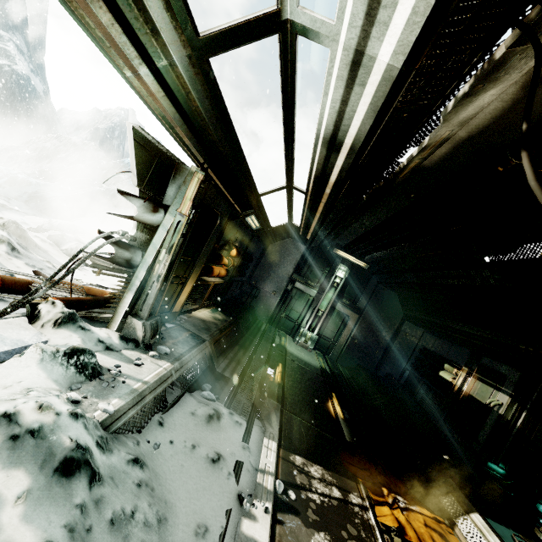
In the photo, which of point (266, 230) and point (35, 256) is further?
point (266, 230)

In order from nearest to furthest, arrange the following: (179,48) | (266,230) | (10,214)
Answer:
(179,48), (266,230), (10,214)

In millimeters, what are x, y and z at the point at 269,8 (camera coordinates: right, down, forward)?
(-9, -1831, 1894)

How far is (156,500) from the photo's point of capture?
233cm

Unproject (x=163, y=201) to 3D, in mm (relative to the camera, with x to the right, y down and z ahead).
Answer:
(-1591, -1025, 4023)

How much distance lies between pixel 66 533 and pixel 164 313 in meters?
3.64

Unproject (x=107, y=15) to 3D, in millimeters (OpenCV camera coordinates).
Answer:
(-986, -1536, 1630)

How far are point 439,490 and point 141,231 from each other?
697 cm

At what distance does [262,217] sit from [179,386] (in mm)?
4706

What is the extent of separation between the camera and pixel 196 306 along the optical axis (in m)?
7.18

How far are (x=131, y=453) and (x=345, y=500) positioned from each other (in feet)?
10.1

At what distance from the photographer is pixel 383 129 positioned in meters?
2.73

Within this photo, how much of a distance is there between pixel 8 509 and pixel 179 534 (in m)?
1.33

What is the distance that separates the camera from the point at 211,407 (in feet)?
13.0

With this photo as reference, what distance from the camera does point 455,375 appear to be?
930 centimetres

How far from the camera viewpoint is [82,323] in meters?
3.50

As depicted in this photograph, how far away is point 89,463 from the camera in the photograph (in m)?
1.95

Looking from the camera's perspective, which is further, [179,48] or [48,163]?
[48,163]

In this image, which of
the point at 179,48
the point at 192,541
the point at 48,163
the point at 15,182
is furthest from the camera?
the point at 48,163

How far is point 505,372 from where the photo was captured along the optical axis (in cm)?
735

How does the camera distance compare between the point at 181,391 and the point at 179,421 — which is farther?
the point at 181,391

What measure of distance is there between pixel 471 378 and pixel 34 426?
1036cm

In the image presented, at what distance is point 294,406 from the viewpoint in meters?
5.83
